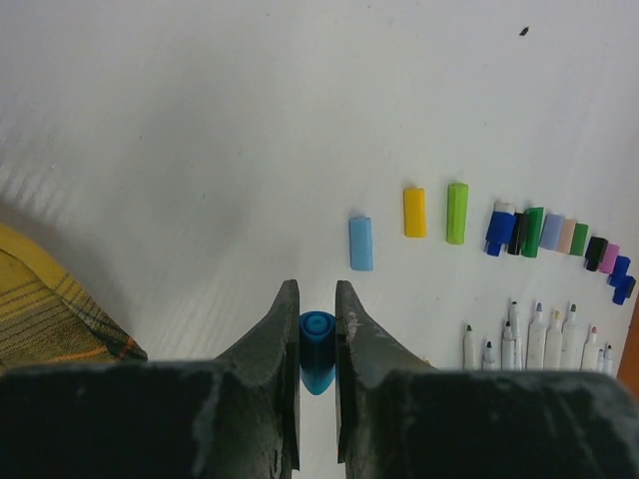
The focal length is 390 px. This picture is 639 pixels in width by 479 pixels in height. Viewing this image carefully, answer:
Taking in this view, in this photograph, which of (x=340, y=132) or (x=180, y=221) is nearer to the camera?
(x=180, y=221)

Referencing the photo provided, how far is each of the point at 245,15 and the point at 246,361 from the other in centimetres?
16.3

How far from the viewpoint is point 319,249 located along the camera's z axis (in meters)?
0.217

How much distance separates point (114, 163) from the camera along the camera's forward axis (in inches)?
6.23

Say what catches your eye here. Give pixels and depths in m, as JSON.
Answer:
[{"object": "blue pen cap", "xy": [318, 345], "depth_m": 0.112}]

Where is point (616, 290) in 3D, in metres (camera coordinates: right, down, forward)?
(0.325, 0.058, 0.430)

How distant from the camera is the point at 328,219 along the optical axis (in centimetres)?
21.7

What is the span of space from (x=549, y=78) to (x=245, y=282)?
29.1cm

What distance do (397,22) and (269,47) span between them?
3.38 inches

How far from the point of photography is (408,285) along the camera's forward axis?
258mm

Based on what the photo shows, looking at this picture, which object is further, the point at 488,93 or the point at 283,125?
the point at 488,93

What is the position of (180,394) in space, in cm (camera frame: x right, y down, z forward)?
(-1.2, 1.3, 3.3)

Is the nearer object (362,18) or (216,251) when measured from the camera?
(216,251)

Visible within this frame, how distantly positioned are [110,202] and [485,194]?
0.800 feet

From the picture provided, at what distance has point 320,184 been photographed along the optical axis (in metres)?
0.212

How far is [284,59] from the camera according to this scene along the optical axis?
0.625 ft

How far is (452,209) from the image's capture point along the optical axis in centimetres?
26.3

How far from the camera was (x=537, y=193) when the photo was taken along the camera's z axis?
1.058ft
